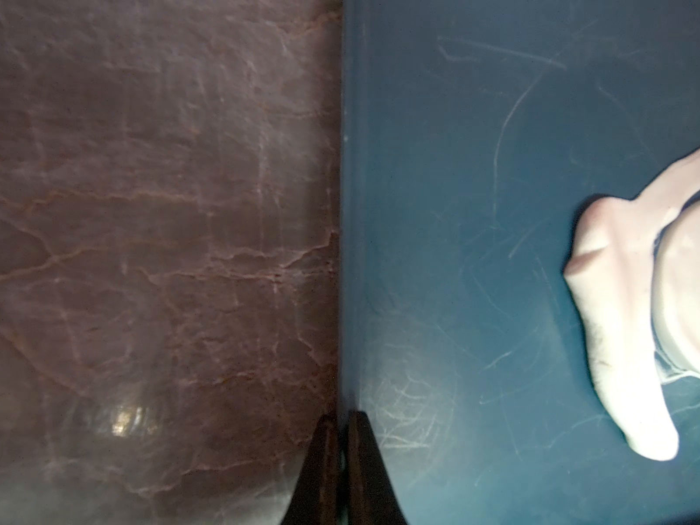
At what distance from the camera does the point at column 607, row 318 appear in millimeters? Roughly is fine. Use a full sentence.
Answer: The distance from the camera to the point at column 607, row 318 comes out to 110 mm.
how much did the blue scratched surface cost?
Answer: i can't tell its price from a photo.
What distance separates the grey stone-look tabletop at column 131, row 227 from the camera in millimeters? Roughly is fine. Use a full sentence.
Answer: The z-distance from the camera to the grey stone-look tabletop at column 131, row 227 is 82 mm.
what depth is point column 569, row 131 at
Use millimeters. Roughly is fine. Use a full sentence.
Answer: The depth of point column 569, row 131 is 107 mm.
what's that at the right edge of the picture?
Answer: it's a pale, pinkish-white, smooth lump with an irregular shape, maybe dough or something like it.
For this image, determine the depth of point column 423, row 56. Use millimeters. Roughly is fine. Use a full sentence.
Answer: In this image, the depth of point column 423, row 56 is roughly 94 mm.
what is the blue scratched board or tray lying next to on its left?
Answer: it's next to a brownish-grey surface with a veined, stone-like pattern.
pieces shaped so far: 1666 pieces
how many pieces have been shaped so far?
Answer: 1666 pieces
